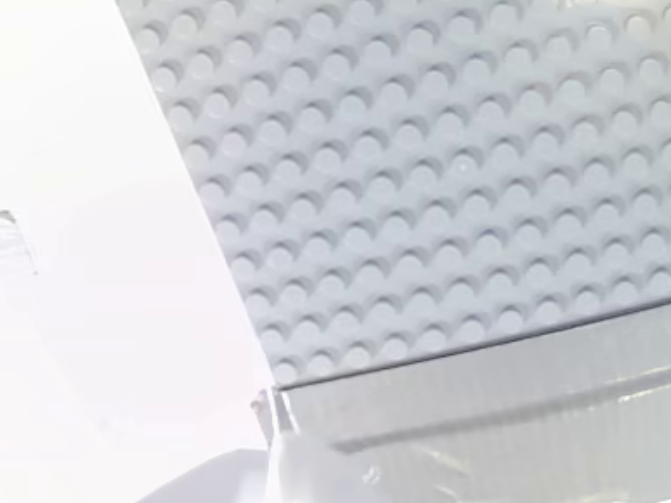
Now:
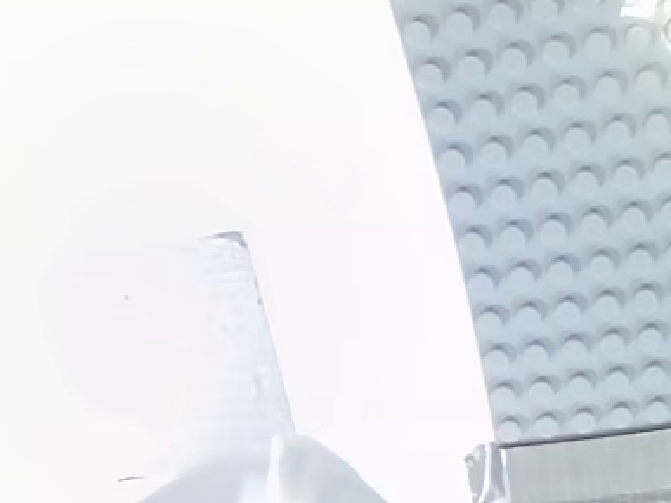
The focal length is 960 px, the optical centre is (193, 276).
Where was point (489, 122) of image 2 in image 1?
[209, 75]
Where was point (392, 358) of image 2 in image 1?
[161, 312]
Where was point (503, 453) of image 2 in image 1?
[285, 396]
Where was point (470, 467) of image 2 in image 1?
[258, 412]
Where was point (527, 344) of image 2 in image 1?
[285, 284]
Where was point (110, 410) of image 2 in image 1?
out of view
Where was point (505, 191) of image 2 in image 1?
[235, 139]
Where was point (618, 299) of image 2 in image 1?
[367, 230]
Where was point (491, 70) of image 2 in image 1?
[204, 26]
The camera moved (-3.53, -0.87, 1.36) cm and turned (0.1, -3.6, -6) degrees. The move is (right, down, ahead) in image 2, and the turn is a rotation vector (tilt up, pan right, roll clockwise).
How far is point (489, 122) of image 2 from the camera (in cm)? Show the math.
In image 1: (209, 75)
Lens distortion: too large to triangulate
Depth by eye ≈ 16.2 cm
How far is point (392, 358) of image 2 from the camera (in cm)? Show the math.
In image 1: (161, 312)
Lens distortion: small
With the camera's turn undone = (161, 312) rotated by (-0.1, 3.6, 6) degrees = (218, 313)
Disparity in x = 218 − 392 = -174 px
Pixels from centre = 218 − 193 = 25 px
Depth = (focal length × move right − pixels from centre × move ahead) / disparity = (960 × (-3.53) − 25 × 1.36) / (-174) = (-3388.8 − 34) / (-174) = -3422.8 / (-174) = 19.7 cm
